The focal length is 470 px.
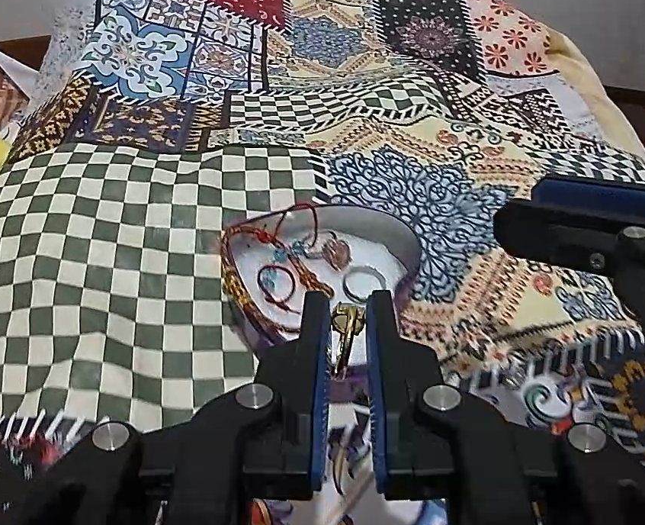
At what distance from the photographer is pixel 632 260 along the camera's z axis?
99 mm

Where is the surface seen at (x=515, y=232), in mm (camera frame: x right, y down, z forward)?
(59, -8, 136)

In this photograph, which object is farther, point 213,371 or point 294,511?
point 213,371

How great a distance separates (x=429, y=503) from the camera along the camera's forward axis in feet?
0.53

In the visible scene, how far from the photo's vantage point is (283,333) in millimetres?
196

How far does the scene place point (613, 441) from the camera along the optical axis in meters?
0.06

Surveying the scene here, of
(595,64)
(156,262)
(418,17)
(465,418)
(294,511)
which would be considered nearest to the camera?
(465,418)

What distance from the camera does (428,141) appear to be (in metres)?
0.35

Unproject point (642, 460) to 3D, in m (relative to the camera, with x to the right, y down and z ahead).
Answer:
(0.141, 0.098, 0.164)

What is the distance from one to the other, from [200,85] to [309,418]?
42.5cm

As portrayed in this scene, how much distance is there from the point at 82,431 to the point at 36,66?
78.9 centimetres

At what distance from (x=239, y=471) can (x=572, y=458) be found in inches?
2.07

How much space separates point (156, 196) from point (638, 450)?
0.29 meters

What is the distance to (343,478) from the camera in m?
0.18

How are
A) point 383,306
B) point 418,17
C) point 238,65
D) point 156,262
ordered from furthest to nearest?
point 418,17, point 238,65, point 156,262, point 383,306

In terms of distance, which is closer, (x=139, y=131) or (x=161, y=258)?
(x=161, y=258)

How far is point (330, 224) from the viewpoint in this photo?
0.25 m

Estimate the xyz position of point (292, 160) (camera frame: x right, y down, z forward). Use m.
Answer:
(-0.020, -0.065, 0.297)

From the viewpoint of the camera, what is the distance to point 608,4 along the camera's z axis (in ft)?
4.54

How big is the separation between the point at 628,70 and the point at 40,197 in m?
2.25

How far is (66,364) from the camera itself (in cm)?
19.0

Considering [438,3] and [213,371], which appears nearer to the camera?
[213,371]

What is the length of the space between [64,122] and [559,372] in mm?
369
